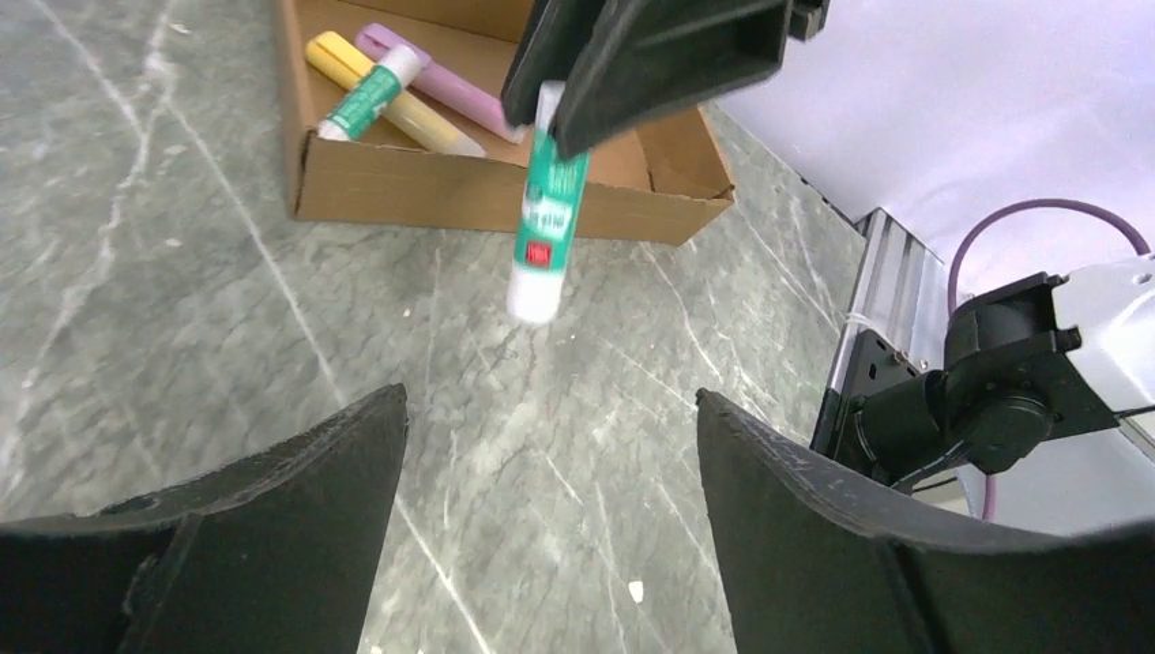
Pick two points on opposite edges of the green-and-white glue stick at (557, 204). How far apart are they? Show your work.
Real span ≈ 1.8 cm
Edges: (523, 199), (580, 208)
Apparent span = √((580 - 523)² + (208 - 199)²) = 58 px
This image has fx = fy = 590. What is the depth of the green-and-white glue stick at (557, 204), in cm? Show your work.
Distance = focal length × real span / apparent span = 590 × 1.8 / 58 = 18.3 cm
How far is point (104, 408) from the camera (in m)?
0.225
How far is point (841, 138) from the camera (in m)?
0.579
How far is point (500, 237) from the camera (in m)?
0.355
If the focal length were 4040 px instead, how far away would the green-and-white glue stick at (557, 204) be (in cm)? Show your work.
Distance = focal length × real span / apparent span = 4040 × 1.8 / 58 = 125.4 cm
